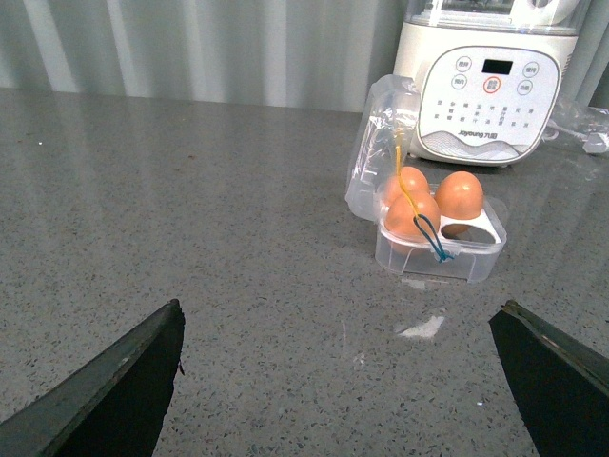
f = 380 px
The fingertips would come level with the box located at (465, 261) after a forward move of 171 millimetres.
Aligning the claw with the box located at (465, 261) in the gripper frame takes 119 millimetres right and 99 millimetres down.
